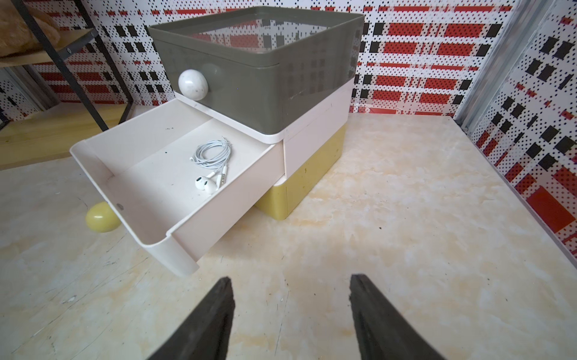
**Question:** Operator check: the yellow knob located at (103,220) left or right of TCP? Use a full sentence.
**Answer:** Compared with the jaws, the yellow knob located at (103,220) is off to the left.

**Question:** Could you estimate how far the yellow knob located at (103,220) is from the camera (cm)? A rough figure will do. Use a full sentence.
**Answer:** The distance from the camera to the yellow knob located at (103,220) comes out to 20 cm.

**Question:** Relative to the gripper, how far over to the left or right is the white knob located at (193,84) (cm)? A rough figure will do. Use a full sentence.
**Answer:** To be in line with the white knob located at (193,84), the fingertips should slide 10 cm to the left.

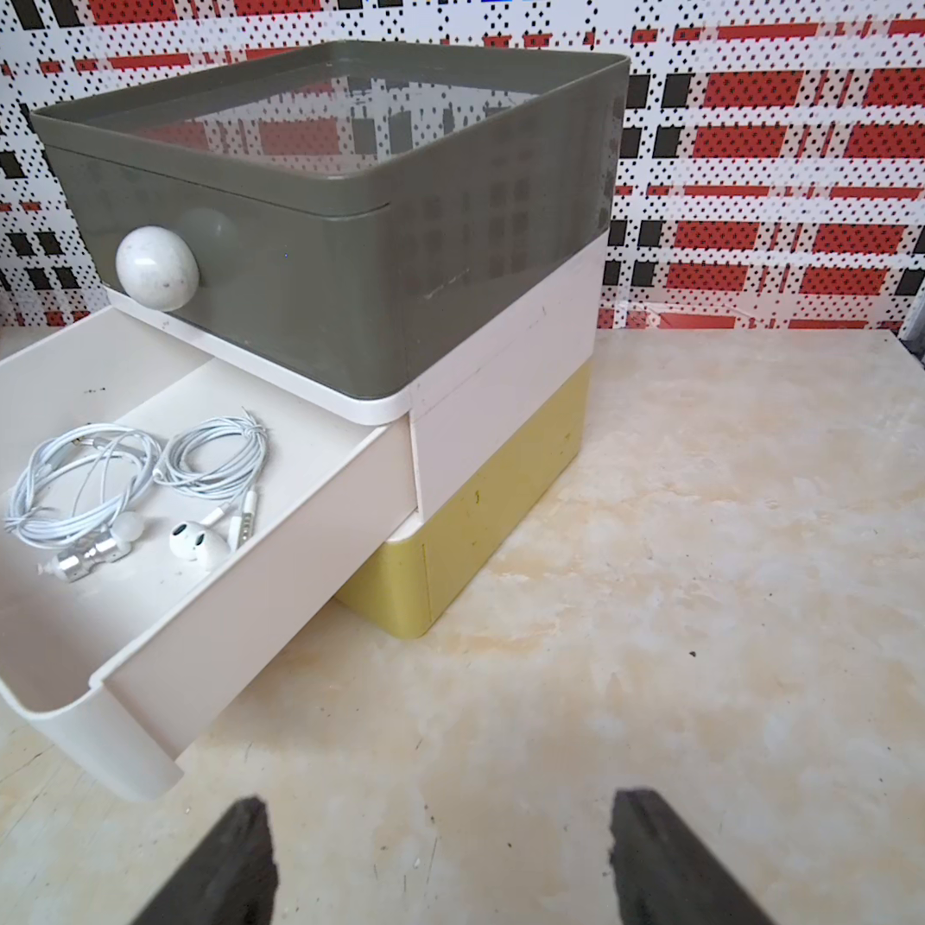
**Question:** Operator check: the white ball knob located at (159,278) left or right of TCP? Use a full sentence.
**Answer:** Compared with the jaws, the white ball knob located at (159,278) is off to the left.

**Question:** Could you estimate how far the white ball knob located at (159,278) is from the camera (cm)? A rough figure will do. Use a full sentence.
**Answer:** The distance from the camera to the white ball knob located at (159,278) comes out to 22 cm.

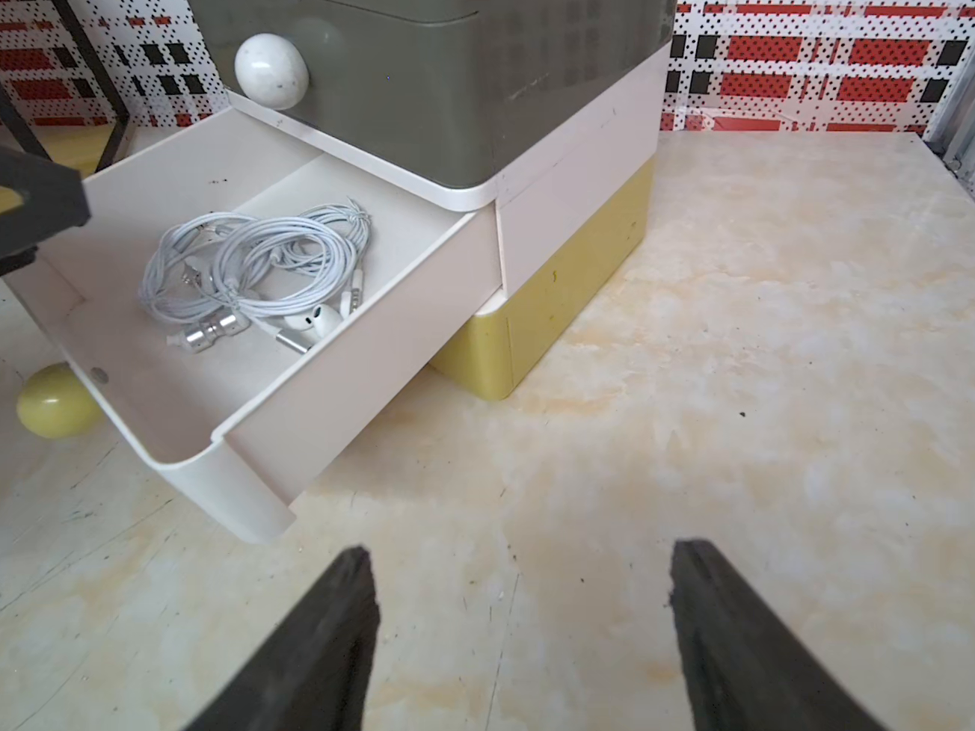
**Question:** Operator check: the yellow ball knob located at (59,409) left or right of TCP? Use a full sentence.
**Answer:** Compared with the jaws, the yellow ball knob located at (59,409) is off to the left.

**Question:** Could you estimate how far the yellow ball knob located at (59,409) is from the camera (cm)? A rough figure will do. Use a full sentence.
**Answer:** The distance from the camera to the yellow ball knob located at (59,409) comes out to 20 cm.

